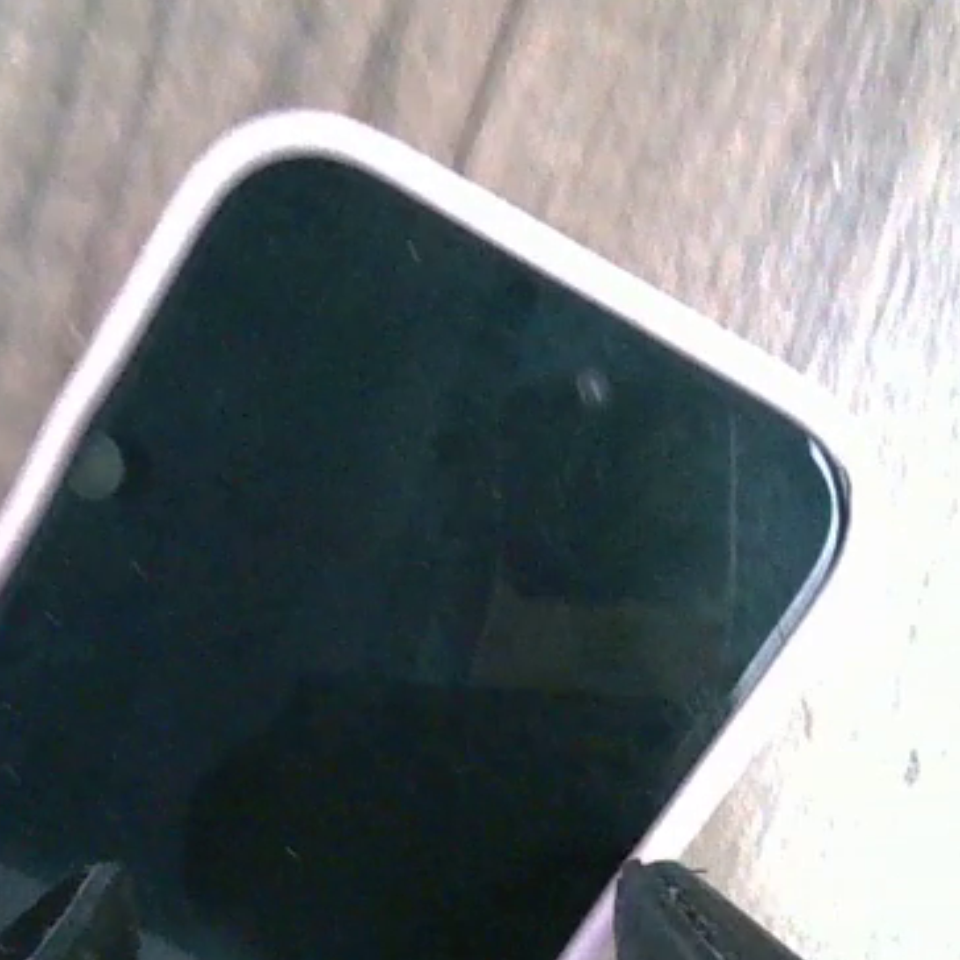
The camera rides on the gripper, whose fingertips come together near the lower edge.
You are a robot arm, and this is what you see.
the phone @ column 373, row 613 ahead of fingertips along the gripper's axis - 19 millimeters
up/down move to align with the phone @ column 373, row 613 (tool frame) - 22 millimeters up
